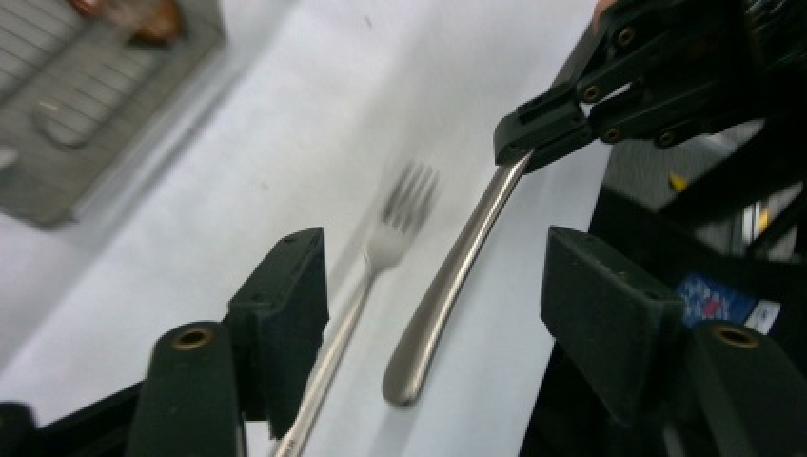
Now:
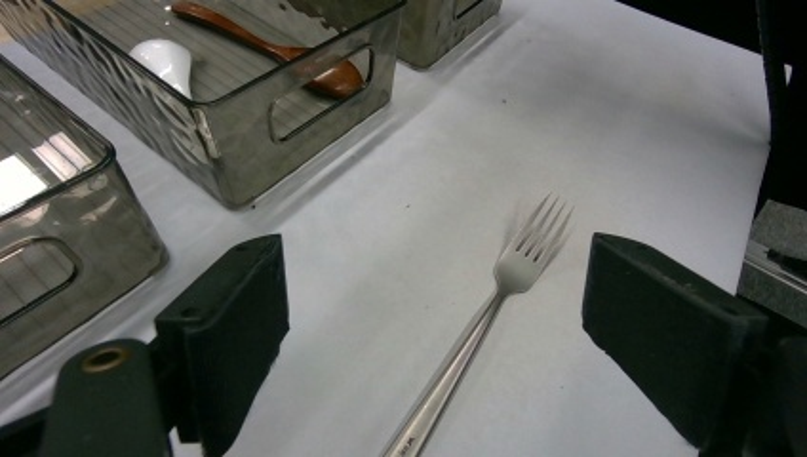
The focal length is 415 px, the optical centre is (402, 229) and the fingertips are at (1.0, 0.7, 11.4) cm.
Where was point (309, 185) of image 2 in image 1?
[141, 179]
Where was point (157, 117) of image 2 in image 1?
out of view
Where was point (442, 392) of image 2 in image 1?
[317, 388]
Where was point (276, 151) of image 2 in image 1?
[86, 138]
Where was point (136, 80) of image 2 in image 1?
out of view
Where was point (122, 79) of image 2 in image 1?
out of view
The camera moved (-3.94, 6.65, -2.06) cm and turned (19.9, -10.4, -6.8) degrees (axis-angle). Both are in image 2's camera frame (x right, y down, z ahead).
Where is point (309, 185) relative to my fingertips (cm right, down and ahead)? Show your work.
Same point in image 1: (141, 179)
Lens distortion: small
Without the rotation = (141, 179) rotated by (-19.9, 10.4, 6.8) degrees = (234, 299)
Disparity in y = 299 - 185 = 114 px
Pixels from centre = 299 - 229 = 70 px
Depth = (focal length × move down - pixels from centre × move ahead) / disparity = (415 × 6.65 - 70 × (-2.06)) / 114 = (2759.75 - (-144.2)) / 114 = 2903.95 / 114 = 25.5 cm
Right of the camera = (x - centre x) × depth / focal length = (309 - 402) × 25.5 / 415 = -5.7 cm
Down from the camera = (y - centre y) × depth / focal length = (185 - 229) × 25.5 / 415 = -2.7 cm
Offset = (right, down, depth) - fingertips = (-5.7, -2.7, 25.5) - (1.0, 0.7, 11.4) = (-6.7, -3.4, 14.1) cm
Between the fingers? no
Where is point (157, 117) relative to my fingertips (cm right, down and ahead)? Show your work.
Same point in image 1: out of view, so can't triangulate
Depth by eye ≈ 21.7 cm
Right of the camera ≈ -13.0 cm
Down from the camera ≈ -5.9 cm
Offset = (right, down, depth) - fingertips = (-13.0, -5.9, 21.7) - (1.0, 0.7, 11.4) = (-14.0, -6.6, 10.3) cm
Between the fingers? no
